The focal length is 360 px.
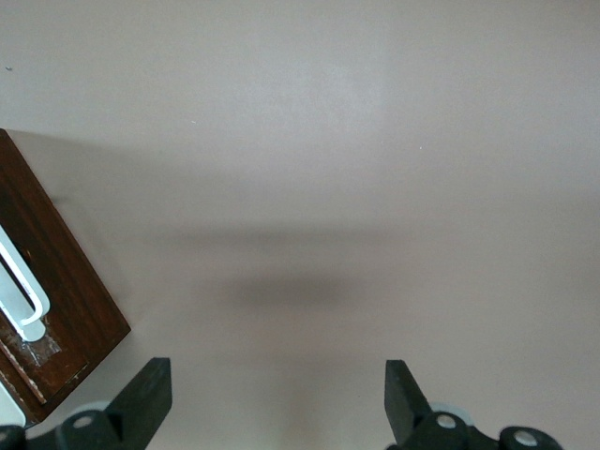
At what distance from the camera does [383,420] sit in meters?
0.653

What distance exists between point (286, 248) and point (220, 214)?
0.115m

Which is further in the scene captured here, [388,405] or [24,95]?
[24,95]

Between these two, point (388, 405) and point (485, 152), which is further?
point (485, 152)

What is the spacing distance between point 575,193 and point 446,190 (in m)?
0.201

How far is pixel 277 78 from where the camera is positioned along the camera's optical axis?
512 mm

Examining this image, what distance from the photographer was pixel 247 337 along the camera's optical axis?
0.609 metres

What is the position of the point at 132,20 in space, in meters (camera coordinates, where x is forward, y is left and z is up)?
(0.492, 0.231, 0.286)

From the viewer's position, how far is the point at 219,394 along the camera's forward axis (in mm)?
635

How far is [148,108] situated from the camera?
0.519 meters

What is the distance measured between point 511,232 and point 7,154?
29.62 inches

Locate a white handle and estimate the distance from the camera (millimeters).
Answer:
[38, 297], 405 millimeters

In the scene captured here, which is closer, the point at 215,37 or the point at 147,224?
the point at 215,37

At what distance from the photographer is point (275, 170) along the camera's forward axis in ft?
1.781

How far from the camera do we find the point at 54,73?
0.506 m

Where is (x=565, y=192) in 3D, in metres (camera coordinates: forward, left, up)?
(0.558, -0.406, 0.058)

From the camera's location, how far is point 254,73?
510mm

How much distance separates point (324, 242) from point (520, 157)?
12.67 inches
